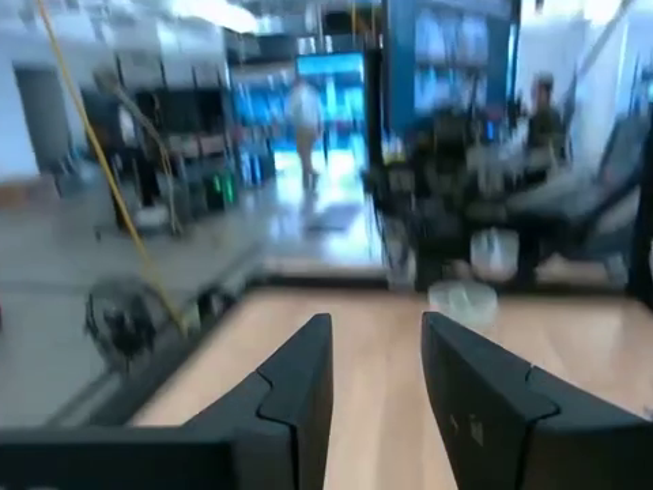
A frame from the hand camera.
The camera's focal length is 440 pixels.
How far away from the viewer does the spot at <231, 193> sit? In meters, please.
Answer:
The distance between the lens and the spot at <231, 193> is 5.336 m.
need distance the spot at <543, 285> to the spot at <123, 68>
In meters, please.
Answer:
In the real scene, the spot at <543, 285> and the spot at <123, 68> are separated by 5.518 m, point to point.
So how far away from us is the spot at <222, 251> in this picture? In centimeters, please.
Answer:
In this image, the depth of the spot at <222, 251> is roughly 392.0 cm.
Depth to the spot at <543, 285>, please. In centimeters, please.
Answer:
The range from the camera to the spot at <543, 285> is 81.9 cm.
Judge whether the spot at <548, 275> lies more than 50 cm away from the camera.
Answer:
Yes.
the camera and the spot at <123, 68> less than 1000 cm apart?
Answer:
Yes.
